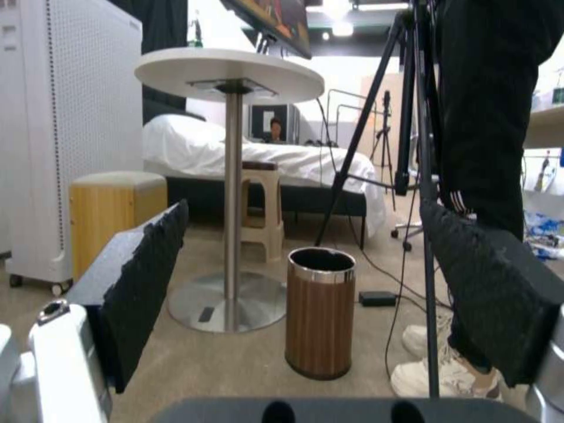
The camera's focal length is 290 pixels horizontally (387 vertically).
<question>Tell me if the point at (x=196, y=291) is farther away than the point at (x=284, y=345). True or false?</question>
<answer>true</answer>
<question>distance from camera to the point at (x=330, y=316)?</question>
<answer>around 80.1 centimeters</answer>
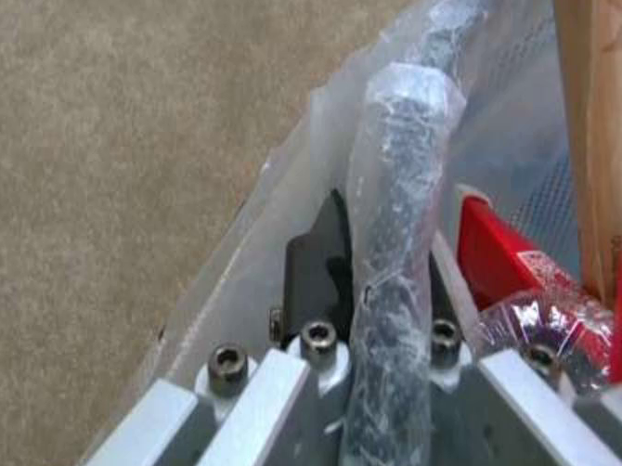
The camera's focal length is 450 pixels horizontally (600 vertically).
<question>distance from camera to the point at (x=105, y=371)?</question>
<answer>around 41.9 centimeters</answer>
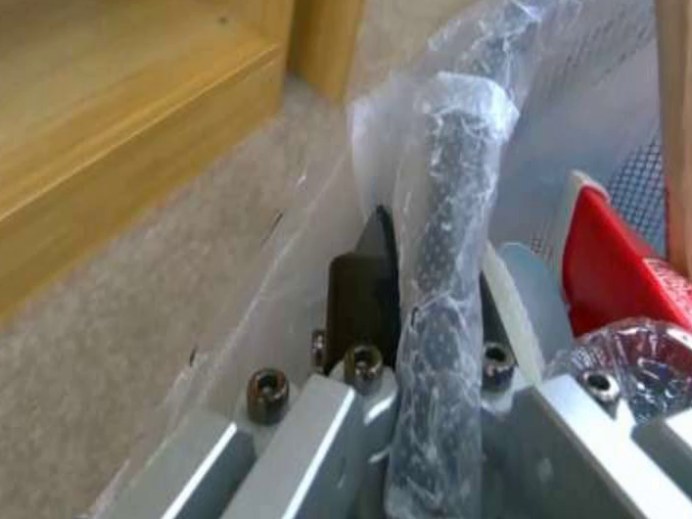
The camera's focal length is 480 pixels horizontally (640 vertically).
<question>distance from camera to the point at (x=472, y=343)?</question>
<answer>around 8.9 centimeters</answer>
